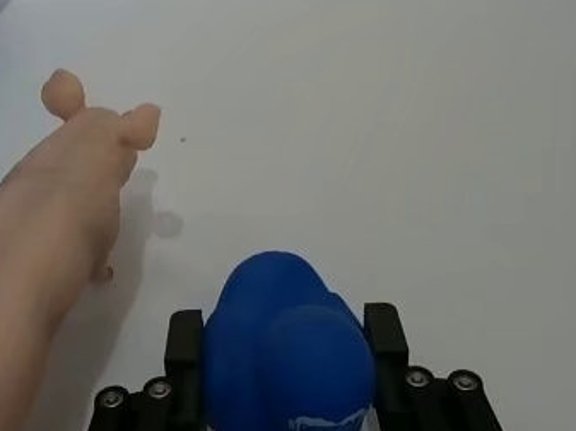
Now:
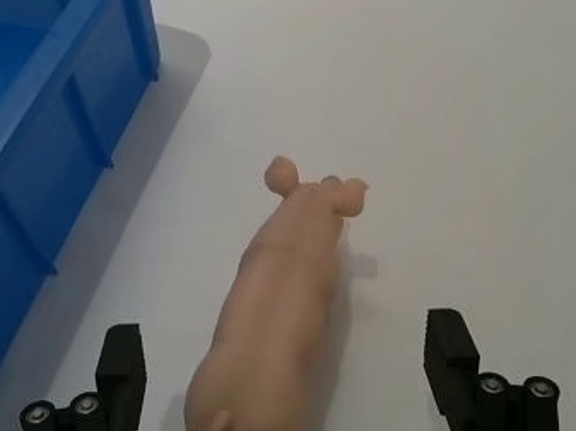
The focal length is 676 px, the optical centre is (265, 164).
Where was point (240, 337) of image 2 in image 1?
out of view
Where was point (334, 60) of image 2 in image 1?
[168, 4]
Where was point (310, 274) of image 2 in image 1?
[74, 205]
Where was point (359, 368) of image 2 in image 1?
[141, 336]
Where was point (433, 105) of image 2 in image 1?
[269, 62]
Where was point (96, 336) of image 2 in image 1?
out of view
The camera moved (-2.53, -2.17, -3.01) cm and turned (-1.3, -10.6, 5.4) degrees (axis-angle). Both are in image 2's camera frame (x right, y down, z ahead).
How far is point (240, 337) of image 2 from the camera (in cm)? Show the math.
Match in image 1: out of view, so can't triangulate
Depth ≈ 17.0 cm
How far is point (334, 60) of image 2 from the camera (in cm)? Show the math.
Match in image 1: (168, 4)
Lens distortion: small
Without the rotation = (168, 4) rotated by (1.3, 10.6, -5.4) degrees = (278, -6)
Parallax in y = -6 - 60 = -66 px
Pixels from centre = -6 - 164 = -170 px
Depth = (focal length × move down - pixels from centre × move ahead) / parallax = (676 × (-2.17) - (-170) × (-3.01)) / (-66) = (-1466.92 - 511.7) / (-66) = -1978.62 / (-66) = 30.0 cm
